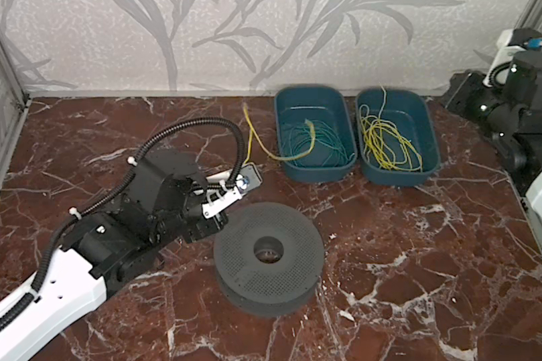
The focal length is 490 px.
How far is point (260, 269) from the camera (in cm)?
87.2
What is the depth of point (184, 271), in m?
0.943
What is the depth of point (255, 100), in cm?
123.7
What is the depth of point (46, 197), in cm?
105.0
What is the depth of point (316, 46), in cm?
118.2
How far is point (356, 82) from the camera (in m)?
1.268
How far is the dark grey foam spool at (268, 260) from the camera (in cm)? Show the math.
Real size ≈ 18.9 cm
Endpoints: (215, 260), (321, 260)
Size in pixels = 321 - 215 = 106 px
Distance = focal length · real size / size in pixels = 490 · 18.9 / 106 = 87.4 cm
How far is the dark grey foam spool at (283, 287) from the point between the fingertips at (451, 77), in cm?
45.0
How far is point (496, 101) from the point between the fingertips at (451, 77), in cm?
14.7
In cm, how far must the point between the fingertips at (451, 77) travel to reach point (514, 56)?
20.0
